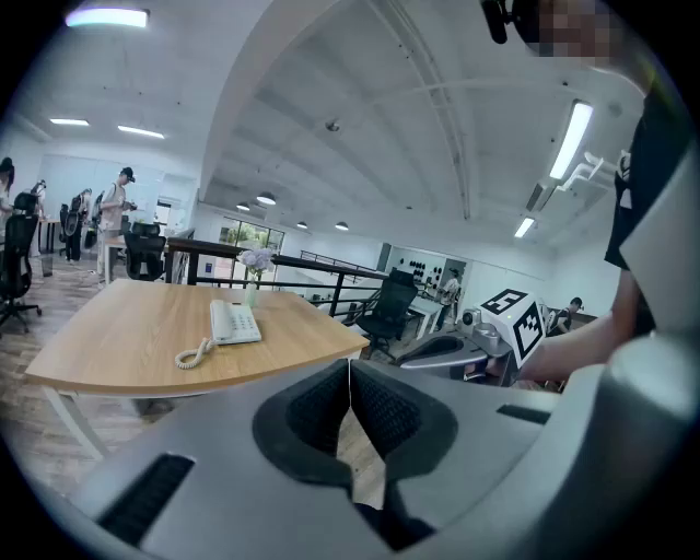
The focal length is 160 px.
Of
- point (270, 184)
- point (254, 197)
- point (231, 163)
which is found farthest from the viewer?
point (254, 197)

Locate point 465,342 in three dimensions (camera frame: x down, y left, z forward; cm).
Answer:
(8.2, -15.3, 18.3)

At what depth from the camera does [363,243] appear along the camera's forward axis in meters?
6.501

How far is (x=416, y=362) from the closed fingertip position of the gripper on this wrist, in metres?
0.106

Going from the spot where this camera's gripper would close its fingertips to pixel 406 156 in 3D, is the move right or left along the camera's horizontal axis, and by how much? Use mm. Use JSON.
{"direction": "right", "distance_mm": 1245}

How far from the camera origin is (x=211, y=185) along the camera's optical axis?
4.396m

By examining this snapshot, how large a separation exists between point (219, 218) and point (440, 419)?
25.898ft

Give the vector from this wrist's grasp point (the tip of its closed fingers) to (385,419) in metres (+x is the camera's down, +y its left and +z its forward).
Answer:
(0.013, -0.010, -0.046)

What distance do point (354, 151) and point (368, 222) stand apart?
305.0 centimetres

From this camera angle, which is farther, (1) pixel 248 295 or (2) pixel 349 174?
(2) pixel 349 174

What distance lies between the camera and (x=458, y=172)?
2.554m

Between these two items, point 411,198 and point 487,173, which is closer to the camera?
point 487,173

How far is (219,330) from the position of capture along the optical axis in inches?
17.22

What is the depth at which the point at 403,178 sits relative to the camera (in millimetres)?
3814

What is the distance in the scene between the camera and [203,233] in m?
4.978

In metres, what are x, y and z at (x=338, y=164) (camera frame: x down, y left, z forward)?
(-3.000, 0.257, 3.765)

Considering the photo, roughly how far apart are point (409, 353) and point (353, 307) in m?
2.115

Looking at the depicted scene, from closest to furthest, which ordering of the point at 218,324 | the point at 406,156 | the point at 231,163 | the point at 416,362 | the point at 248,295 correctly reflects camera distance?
1. the point at 416,362
2. the point at 218,324
3. the point at 248,295
4. the point at 406,156
5. the point at 231,163

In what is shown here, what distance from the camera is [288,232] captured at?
6.588 meters

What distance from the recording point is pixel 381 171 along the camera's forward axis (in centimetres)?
372.7

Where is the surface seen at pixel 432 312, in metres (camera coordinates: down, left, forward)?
(0.480, -1.257, 2.292)

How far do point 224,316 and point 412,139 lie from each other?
378.1 centimetres

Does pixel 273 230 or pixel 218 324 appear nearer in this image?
pixel 218 324

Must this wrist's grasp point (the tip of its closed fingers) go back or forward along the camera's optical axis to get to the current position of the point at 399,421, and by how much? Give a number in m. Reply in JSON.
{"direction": "back", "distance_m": 0.054}

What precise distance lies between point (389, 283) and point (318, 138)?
3427mm

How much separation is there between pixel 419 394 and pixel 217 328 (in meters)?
0.599

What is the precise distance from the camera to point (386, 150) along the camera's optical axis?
2952 mm
